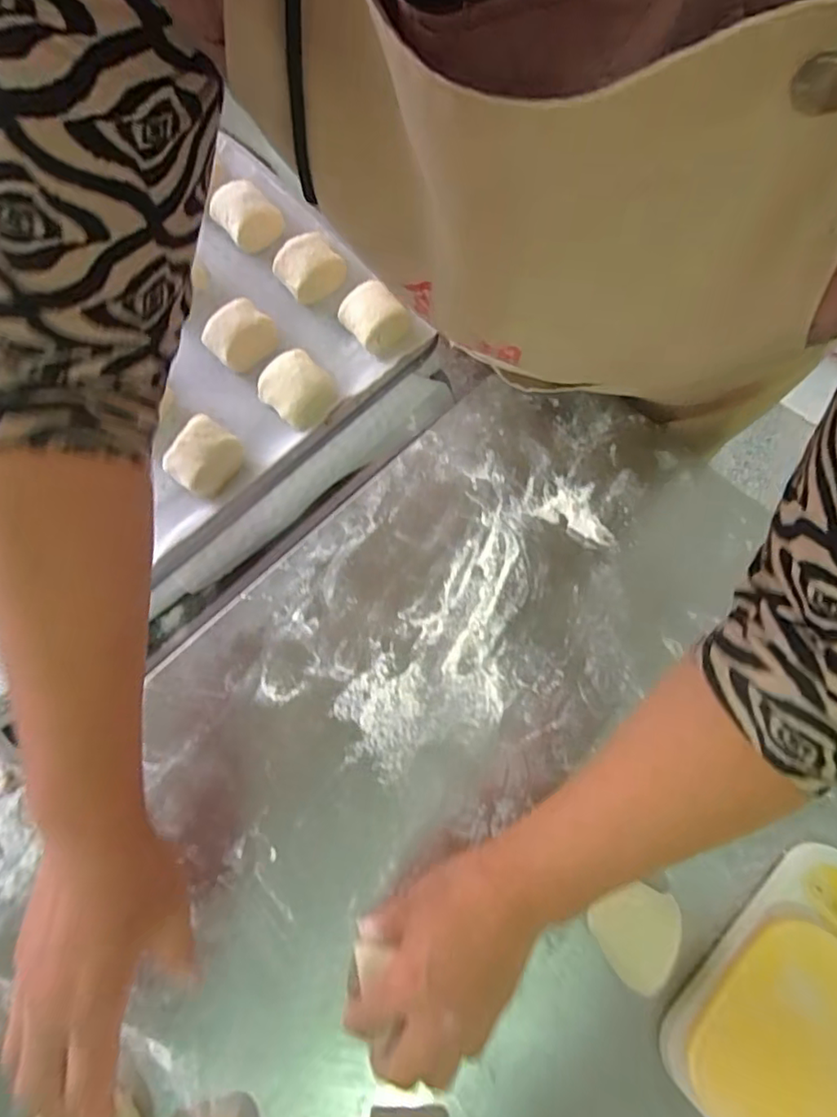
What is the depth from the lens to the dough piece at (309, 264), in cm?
61.7
